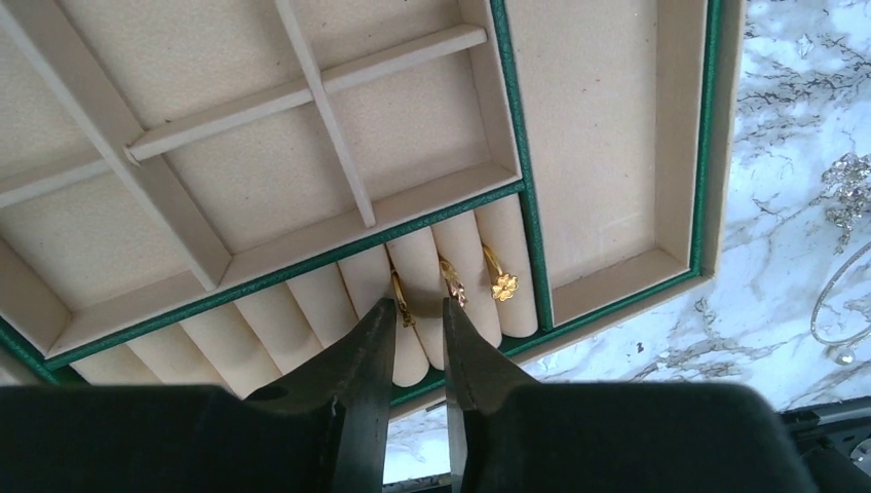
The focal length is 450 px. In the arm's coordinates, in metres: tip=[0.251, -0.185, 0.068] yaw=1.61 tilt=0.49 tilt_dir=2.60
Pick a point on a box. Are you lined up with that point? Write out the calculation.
Box: pixel (261, 138)
Where the gripper would land: (417, 306)
Gap right in the image ≈ -0.042 m
Gap up in the image ≈ 0.056 m
Image right, in the arm's axes = (cos(yaw), sin(yaw)) = (cos(1.61), sin(1.61)) = (-0.039, 0.999)
Image up, in the arm's axes = (-sin(yaw), cos(yaw)) = (-0.999, -0.039)
Move = gap right · image right + gap up · image up = -0.042 · (-0.039, 0.999) + 0.056 · (-0.999, -0.039) = (-0.054, -0.044) m
New position = tip + move = (0.251, -0.185) + (-0.054, -0.044) = (0.197, -0.229) m
Distance to move = √((-0.054)² + (-0.044)²) = 0.070 m
Lined up (within 0.02 m)? 0.070 ≥ 0.02, so no
